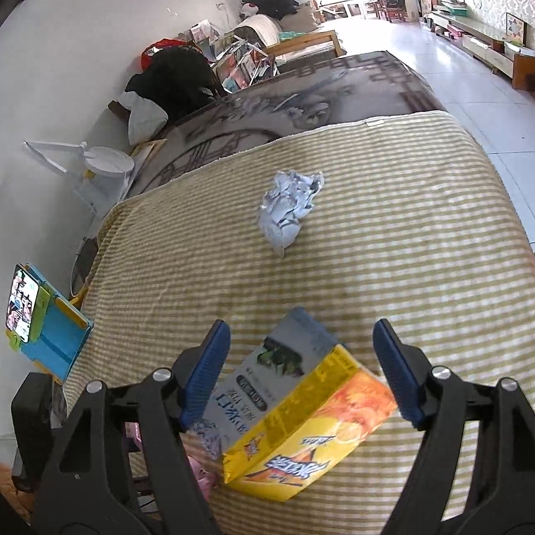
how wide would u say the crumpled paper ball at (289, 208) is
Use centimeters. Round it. 5 centimeters
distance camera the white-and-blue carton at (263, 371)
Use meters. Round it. 0.18 meters
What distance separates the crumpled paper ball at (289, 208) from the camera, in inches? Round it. 9 inches
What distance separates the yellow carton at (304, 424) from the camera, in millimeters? 127 millimeters
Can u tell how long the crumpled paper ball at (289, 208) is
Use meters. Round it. 0.08 meters
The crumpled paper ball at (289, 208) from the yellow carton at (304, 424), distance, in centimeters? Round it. 18 centimeters
